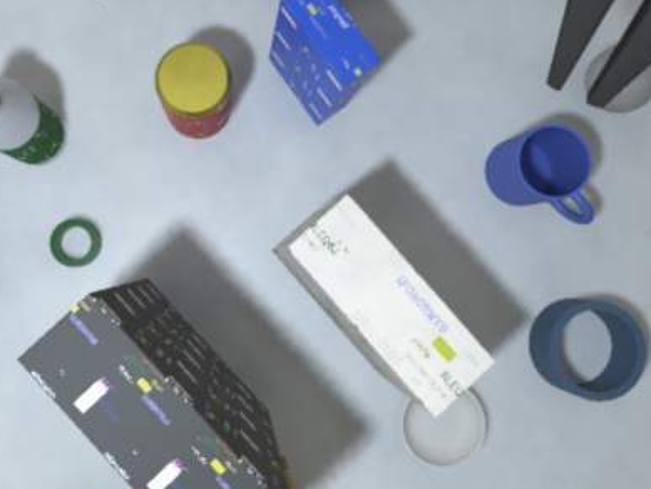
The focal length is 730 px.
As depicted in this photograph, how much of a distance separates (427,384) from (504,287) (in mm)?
252

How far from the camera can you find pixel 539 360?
743 millimetres

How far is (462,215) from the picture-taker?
2.485ft

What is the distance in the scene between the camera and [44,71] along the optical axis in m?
0.70

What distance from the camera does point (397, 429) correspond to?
29.32 inches

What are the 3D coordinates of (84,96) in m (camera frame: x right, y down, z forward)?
(-0.242, -0.149, 0.709)

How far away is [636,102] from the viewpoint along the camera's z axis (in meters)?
0.73

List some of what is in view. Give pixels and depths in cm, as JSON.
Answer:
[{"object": "box", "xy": [169, 422], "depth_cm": 42.1}]

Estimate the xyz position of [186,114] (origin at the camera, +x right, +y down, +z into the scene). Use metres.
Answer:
(-0.117, -0.110, 0.604)

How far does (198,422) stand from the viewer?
423 mm

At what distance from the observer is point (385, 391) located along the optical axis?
2.441ft

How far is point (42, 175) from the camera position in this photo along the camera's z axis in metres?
0.70
